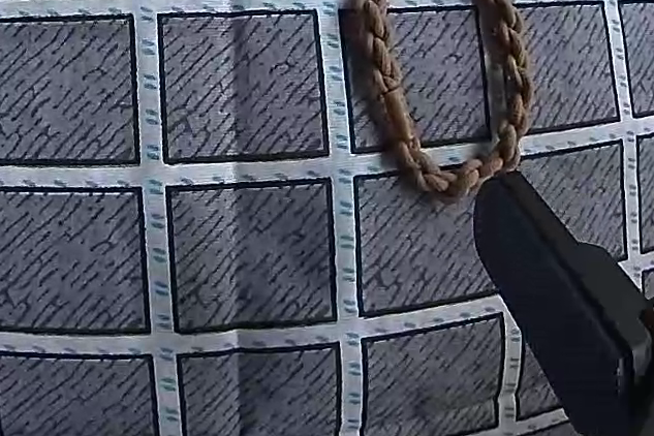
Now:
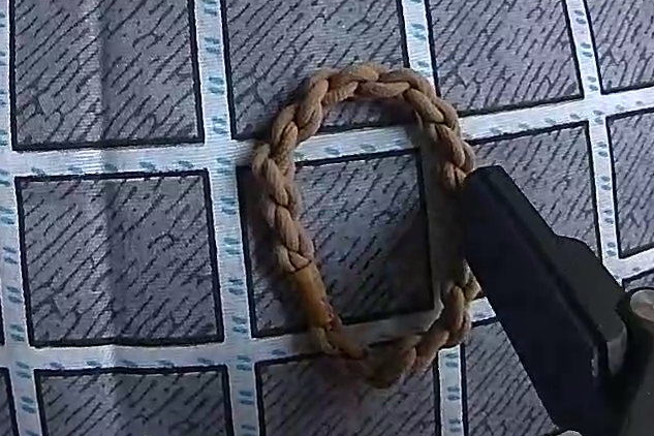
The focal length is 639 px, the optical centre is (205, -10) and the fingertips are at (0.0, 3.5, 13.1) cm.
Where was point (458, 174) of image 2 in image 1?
[510, 31]
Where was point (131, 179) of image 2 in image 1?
[256, 16]
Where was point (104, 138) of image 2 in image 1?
out of view
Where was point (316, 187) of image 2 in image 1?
[400, 30]
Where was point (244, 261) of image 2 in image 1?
[345, 87]
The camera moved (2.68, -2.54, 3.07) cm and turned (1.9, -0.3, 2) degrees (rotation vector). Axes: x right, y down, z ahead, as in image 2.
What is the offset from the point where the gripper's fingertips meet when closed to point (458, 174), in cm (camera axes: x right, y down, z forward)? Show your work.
Match in image 1: (510, 31)
Lens distortion: too large to triangulate
Depth ≈ 11.7 cm
Right of the camera ≈ 5.1 cm
Down from the camera ≈ 3.7 cm
Offset = (right, down, depth) - fingertips = (5.1, 3.7, 11.7) - (0.0, 3.5, 13.1) = (5.1, 0.2, -1.4) cm
Between the fingers? no
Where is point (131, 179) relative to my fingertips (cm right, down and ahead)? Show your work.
Match in image 1: (256, 16)
Lens distortion: small
With the camera's turn undone = (256, 16) rotated by (-1.9, 0.3, -2) degrees = (261, 35)
Parallax in y = 35 - 179 = -144 px
Pixels from centre = 35 - (-10) = 45 px
Depth = (focal length * move down - pixels from centre * move ahead) / parallax = (639 * (-2.54) - 45 * 3.07) / (-144) = (-1623.06 - 138.15) / (-144) = -1761.21 / (-144) = 12.2 cm
Right of the camera = (x - centre x) * depth / focal length = (131 - 205) * 12.2 / 639 = -1.4 cm
Down from the camera = (y - centre y) * depth / focal length = (179 - (-10)) * 12.2 / 639 = 3.6 cm
Offset = (right, down, depth) - fingertips = (-1.4, 3.6, 12.2) - (0.0, 3.5, 13.1) = (-1.4, 0.1, -0.9) cm
Between the fingers? yes
